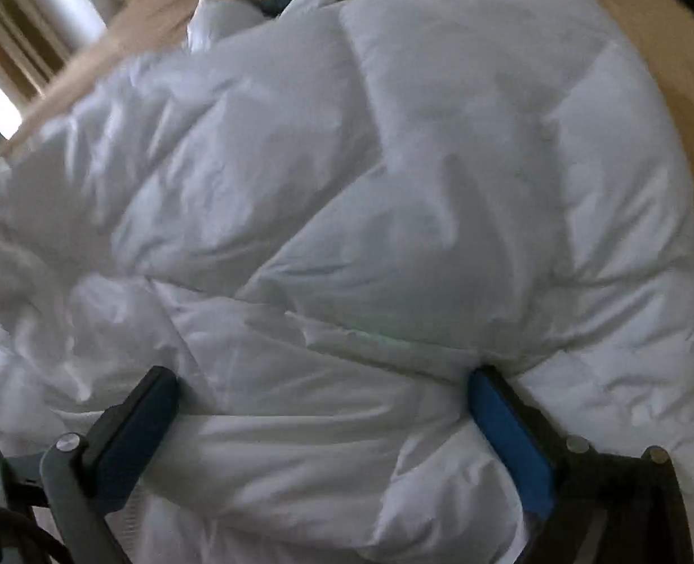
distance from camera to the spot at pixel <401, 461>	86mm
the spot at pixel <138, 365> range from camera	98mm
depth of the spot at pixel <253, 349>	95mm
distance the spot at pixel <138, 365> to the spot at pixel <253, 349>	44mm
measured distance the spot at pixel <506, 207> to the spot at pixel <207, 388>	109mm
